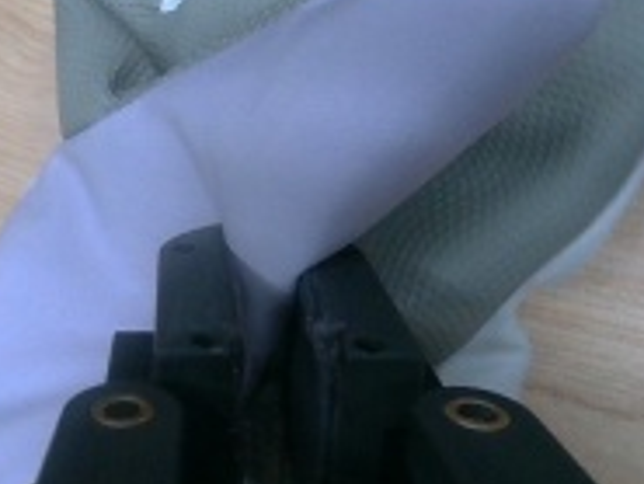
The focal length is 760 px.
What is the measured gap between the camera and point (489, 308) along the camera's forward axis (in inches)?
4.59

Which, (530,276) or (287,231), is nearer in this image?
(287,231)

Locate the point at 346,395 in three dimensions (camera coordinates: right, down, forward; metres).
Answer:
(0.002, 0.015, 0.075)

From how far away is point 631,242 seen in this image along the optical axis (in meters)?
0.146

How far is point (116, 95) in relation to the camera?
0.412 ft

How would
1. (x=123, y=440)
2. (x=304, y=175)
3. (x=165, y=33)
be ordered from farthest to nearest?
(x=165, y=33), (x=304, y=175), (x=123, y=440)

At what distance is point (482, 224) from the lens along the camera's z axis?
108mm

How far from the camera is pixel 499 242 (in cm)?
10.9

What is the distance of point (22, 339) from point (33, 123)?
0.254ft

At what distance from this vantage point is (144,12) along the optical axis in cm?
13.3

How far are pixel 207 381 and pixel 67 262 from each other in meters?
0.043

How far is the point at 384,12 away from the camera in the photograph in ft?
0.253

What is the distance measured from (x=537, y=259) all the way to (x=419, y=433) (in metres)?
0.050

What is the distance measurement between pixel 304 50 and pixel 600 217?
0.234 feet

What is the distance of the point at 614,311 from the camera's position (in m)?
0.142

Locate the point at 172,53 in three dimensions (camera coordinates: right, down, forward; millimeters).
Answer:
(-26, -33, 131)

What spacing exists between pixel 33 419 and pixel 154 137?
4.2 centimetres

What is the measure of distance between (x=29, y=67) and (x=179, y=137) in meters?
0.090

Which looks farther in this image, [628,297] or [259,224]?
[628,297]

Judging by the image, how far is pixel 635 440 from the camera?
0.439ft

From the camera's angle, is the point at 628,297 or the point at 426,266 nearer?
the point at 426,266

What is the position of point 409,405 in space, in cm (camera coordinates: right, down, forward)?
(0.8, 1.6, 7.6)

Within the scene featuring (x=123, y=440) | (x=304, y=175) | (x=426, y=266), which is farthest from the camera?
(x=426, y=266)
